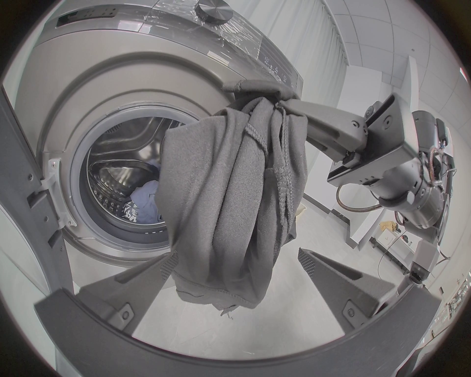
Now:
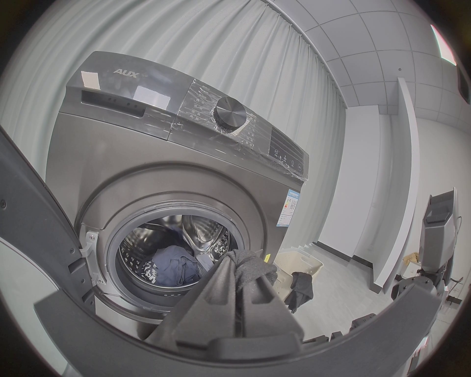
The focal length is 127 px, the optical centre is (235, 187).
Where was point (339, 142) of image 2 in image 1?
[334, 96]
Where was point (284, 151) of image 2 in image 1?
[275, 62]
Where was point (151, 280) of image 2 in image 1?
[132, 221]
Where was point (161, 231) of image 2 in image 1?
[141, 169]
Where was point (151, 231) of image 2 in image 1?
[130, 170]
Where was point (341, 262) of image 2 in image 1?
[321, 213]
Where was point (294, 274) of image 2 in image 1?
hidden
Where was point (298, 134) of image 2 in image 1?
hidden
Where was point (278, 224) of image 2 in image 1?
hidden
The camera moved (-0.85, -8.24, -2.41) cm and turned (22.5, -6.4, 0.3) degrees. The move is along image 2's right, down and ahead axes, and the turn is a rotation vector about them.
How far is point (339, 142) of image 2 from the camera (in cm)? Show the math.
In image 1: (334, 96)
Lens distortion: too large to triangulate
Depth by eye ~ 176.8 cm
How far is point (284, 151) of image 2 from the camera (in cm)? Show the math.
In image 1: (275, 62)
Lens distortion: too large to triangulate
Depth by eye ~ 29.4 cm
